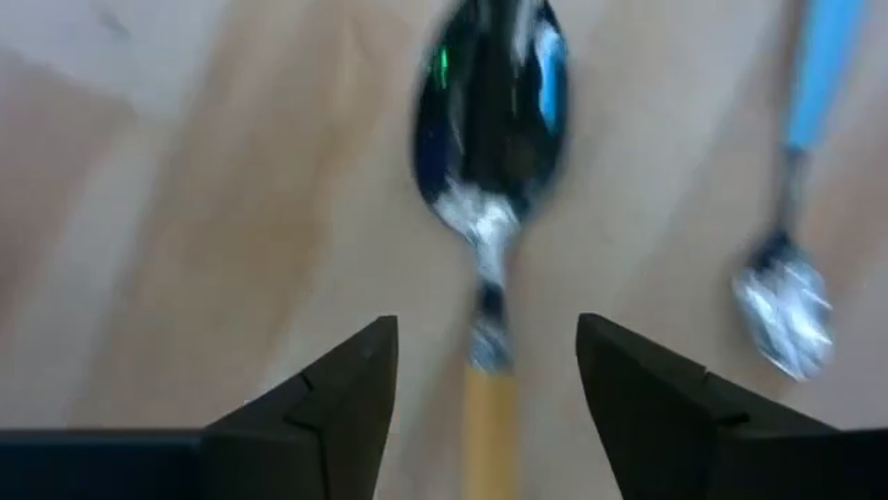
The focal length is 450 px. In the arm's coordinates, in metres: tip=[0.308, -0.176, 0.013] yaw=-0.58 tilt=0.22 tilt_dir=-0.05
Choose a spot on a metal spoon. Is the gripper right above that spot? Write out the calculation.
Metal spoon: pixel (491, 113)
Going straight down, the gripper lands at: (466, 299)
Error right in the picture: about 0.005 m
Error up in the picture: about 0.052 m
Picture right, in the arm's axes = (cos(yaw), sin(yaw)) = (cos(-0.58), sin(-0.58)) = (0.836, -0.548)
Picture up, in the arm's axes = (-sin(yaw), cos(yaw)) = (0.548, 0.836)
Move = error right * picture right + error up * picture up = 0.005 * (0.836, -0.548) + 0.052 * (0.548, 0.836) = (0.033, 0.041) m
Goal = tip + move = (0.308, -0.176) + (0.033, 0.041) = (0.341, -0.135) m
Distance to move = sqrt(0.033^2 + 0.041^2) = 0.053 m
Lined up (within 0.02 m)? 0.053 >= 0.02, so no
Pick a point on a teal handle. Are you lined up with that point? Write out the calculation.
Teal handle: pixel (802, 136)
Going straight down, the gripper lands at: (466, 299)
Error right in the picture: about 0.104 m
Error up in the picture: about 0.047 m
Picture right, in the arm's axes = (cos(yaw), sin(yaw)) = (cos(-0.58), sin(-0.58)) = (0.836, -0.548)
Picture up, in the arm's axes = (-sin(yaw), cos(yaw)) = (0.548, 0.836)
Move = error right * picture right + error up * picture up = 0.104 * (0.836, -0.548) + 0.047 * (0.548, 0.836) = (0.113, -0.018) m
Goal = tip + move = (0.308, -0.176) + (0.113, -0.018) = (0.421, -0.194) m
Distance to move = sqrt(0.113^2 + (-0.018)^2) = 0.114 m
Lined up (within 0.02 m)? 0.114 >= 0.02, so no
